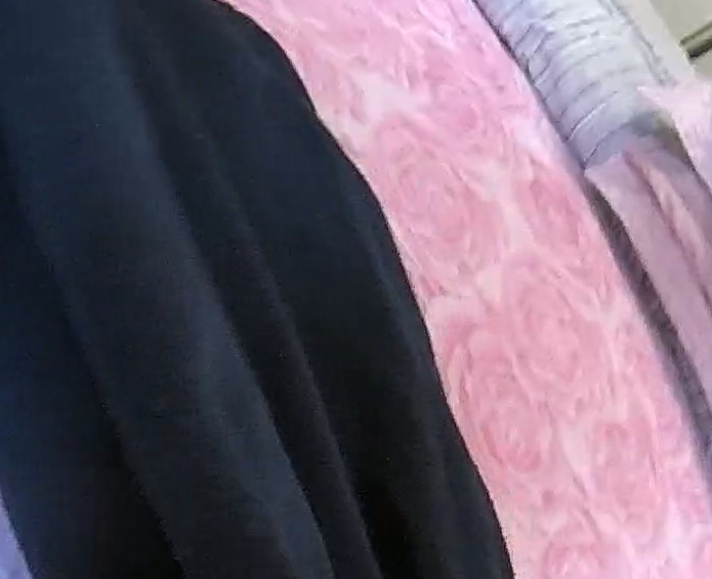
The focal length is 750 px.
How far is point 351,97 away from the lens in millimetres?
400

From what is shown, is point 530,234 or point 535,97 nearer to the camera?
point 530,234

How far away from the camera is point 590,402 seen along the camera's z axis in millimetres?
449

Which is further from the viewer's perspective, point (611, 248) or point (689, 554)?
point (611, 248)

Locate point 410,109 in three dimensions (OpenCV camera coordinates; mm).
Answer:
(35, -112, 457)

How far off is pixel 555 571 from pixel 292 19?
313 millimetres

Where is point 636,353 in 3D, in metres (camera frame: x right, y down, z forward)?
(0.223, 0.042, 0.568)

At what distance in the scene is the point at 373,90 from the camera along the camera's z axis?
0.428 meters

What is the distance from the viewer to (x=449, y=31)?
0.619 meters

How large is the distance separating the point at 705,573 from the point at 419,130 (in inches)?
14.47

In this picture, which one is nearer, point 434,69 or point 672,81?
point 434,69

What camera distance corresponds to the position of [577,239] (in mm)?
588

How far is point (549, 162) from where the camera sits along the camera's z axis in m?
0.642

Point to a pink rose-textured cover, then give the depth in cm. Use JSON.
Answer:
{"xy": [517, 322], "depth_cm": 41.8}

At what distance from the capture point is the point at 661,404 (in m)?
0.561

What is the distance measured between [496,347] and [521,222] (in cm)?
15.2

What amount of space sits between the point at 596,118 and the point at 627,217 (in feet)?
0.396

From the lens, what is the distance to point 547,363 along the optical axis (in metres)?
0.426
